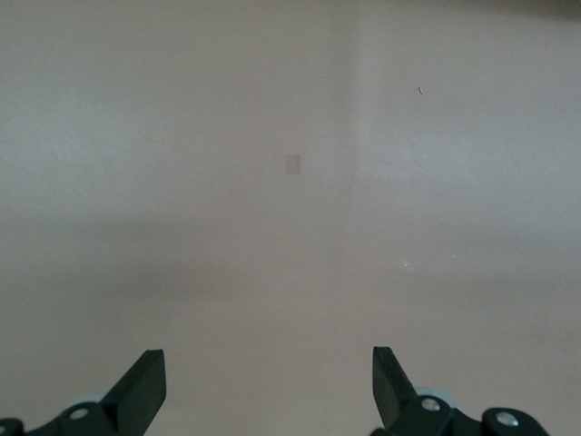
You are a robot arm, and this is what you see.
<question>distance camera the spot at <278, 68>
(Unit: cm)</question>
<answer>52.6 cm</answer>
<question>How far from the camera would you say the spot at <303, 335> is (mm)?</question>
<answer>593 mm</answer>
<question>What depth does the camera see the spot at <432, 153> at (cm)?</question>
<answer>55.4 cm</answer>
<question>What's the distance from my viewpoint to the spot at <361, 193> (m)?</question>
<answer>0.559 m</answer>
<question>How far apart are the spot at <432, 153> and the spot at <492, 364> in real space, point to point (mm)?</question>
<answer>388 mm</answer>
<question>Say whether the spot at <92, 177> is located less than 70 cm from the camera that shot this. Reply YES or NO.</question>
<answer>YES</answer>
